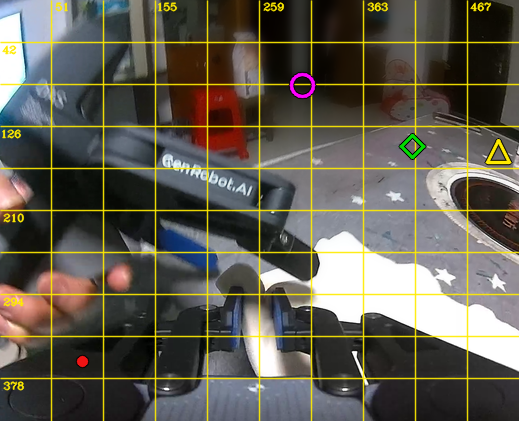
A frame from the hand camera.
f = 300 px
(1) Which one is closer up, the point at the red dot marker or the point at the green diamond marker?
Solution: point at the red dot marker
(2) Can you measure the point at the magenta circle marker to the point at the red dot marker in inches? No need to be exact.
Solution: 200
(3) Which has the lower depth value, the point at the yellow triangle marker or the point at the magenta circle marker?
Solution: point at the yellow triangle marker
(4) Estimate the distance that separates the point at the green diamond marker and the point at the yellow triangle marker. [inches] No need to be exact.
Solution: 12
